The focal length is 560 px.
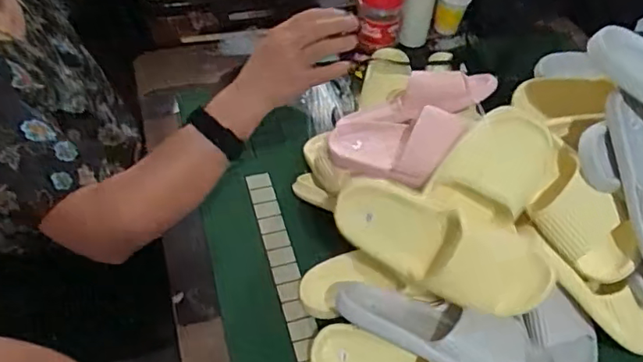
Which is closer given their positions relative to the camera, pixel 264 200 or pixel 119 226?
pixel 119 226

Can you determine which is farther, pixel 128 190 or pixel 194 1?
pixel 194 1

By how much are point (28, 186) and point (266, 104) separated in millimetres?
265

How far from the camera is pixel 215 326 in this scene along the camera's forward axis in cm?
76.0

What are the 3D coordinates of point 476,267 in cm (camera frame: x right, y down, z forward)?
(17.6, 9.9, 63.5)

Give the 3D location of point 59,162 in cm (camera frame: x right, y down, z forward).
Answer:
(-28.2, -2.0, 62.1)

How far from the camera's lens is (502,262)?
0.628 meters

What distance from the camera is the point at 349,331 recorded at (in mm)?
726

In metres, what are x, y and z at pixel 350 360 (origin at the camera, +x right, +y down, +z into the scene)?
(0.037, 0.226, 0.709)

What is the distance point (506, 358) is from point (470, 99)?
0.368 meters

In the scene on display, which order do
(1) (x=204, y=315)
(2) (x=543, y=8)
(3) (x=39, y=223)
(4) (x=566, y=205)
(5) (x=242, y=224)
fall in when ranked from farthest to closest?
(2) (x=543, y=8) > (5) (x=242, y=224) > (1) (x=204, y=315) > (4) (x=566, y=205) > (3) (x=39, y=223)

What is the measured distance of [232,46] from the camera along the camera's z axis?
109.7 centimetres

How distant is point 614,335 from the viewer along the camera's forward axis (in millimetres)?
716

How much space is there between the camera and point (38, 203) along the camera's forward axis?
607 mm

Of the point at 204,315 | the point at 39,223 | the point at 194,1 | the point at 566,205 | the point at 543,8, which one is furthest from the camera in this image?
the point at 543,8

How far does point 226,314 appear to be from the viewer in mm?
767

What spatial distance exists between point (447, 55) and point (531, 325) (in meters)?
0.627

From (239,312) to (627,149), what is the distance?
0.535 m

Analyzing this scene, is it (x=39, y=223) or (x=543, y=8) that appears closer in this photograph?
(x=39, y=223)

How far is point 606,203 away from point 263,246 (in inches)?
18.63

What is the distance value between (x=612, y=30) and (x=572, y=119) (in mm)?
127

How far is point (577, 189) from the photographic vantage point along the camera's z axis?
0.690 m

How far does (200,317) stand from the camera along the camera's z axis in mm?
767
